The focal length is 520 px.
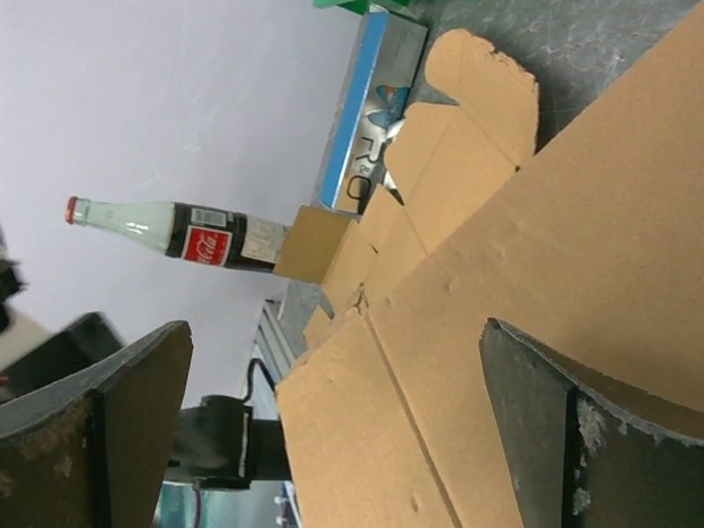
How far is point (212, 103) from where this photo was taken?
0.704 m

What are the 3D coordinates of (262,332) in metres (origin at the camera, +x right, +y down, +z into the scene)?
(-0.141, 0.109, 0.813)

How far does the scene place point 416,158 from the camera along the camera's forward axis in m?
0.455

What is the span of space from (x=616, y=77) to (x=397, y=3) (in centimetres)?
28.6

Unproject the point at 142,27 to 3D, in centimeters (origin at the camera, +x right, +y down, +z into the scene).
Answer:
(-26.5, -29.9, 64.6)

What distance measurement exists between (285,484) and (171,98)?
0.516 metres

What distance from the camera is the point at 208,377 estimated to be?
2.785ft

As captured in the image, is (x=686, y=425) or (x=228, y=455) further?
(x=228, y=455)

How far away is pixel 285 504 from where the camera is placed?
1.966 ft

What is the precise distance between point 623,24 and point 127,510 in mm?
324

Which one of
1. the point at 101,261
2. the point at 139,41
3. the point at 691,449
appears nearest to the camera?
the point at 691,449

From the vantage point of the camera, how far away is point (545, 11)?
34.5 cm

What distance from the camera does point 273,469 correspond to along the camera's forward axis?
51.9 cm

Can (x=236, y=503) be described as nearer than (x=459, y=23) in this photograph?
No

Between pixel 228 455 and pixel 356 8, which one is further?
pixel 356 8

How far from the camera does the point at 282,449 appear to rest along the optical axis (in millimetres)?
521

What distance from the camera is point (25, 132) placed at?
0.643 m

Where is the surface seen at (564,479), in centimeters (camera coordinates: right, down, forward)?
(4.0, 4.1, 9.7)

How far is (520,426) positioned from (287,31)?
694 mm

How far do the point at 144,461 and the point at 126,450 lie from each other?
11mm

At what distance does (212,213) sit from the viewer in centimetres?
54.4

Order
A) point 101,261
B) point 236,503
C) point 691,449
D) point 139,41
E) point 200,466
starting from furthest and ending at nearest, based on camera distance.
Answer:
1. point 236,503
2. point 101,261
3. point 139,41
4. point 200,466
5. point 691,449

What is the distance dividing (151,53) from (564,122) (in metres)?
0.551
